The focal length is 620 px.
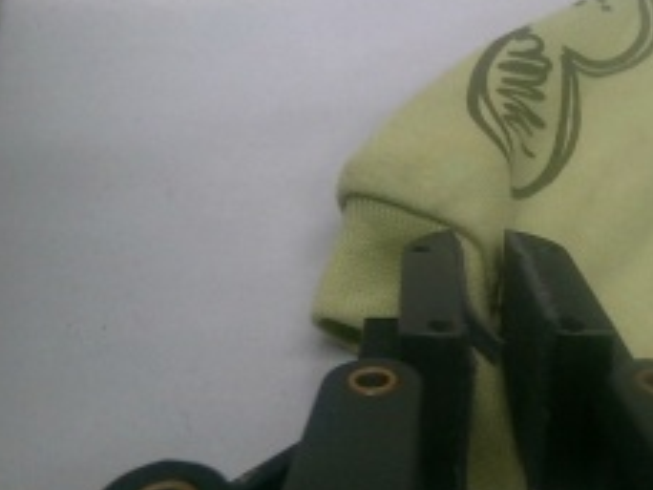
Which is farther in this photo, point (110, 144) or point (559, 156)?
point (110, 144)

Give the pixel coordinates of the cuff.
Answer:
(382,239)

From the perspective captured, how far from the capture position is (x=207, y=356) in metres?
0.12

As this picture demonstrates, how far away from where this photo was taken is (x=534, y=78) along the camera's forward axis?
13.4 cm

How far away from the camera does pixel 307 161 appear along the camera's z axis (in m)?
0.14

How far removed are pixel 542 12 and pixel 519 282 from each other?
10.3 centimetres

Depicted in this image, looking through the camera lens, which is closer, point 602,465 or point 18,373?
point 602,465

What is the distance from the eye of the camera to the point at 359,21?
165 mm

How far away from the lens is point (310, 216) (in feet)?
0.43

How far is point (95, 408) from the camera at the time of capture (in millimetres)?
115

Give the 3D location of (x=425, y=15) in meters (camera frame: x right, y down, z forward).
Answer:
(0.026, -0.060, 0.164)

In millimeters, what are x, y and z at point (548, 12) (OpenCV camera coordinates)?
(59, -62, 161)

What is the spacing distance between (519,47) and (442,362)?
0.302ft

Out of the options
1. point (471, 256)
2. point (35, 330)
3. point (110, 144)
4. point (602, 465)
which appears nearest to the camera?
point (602, 465)

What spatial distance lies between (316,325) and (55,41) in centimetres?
10.9

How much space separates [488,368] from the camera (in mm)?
91

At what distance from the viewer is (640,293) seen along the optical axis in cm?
9.8
